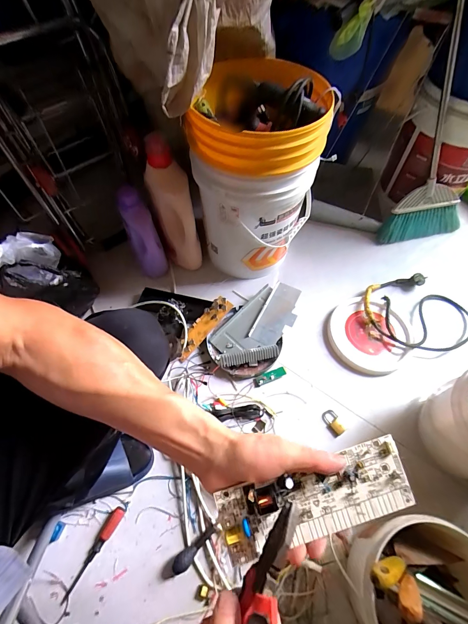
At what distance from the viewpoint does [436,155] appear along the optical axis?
88.6 centimetres

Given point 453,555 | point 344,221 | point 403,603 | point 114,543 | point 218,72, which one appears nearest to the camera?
point 403,603

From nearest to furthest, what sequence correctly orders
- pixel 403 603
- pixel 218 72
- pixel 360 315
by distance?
pixel 403 603
pixel 218 72
pixel 360 315

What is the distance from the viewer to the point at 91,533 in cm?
62.9

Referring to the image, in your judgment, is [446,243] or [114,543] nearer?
[114,543]

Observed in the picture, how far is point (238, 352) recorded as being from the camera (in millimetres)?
813

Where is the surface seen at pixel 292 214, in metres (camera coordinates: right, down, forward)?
(0.149, -0.247, 0.774)

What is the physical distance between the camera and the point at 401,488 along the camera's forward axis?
31.2 cm

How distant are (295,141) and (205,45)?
226 millimetres

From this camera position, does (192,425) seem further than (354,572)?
No

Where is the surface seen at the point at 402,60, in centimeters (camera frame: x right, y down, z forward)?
(55.7, -82.9, 100.1)

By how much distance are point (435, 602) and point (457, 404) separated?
1.046ft

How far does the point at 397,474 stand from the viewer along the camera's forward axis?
1.031 ft

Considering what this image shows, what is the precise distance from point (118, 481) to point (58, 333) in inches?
18.58

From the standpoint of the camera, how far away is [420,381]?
2.679ft

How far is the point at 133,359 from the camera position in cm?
33.5

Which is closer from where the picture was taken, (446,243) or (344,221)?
(344,221)

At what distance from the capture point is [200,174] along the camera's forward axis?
0.675 m

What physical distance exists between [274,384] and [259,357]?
77 millimetres

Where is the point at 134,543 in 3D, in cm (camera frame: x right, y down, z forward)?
(-20.2, 46.7, 62.2)

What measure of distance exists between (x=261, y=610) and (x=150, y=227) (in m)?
0.824

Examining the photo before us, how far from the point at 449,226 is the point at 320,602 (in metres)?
1.088

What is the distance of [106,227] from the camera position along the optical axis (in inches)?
38.98
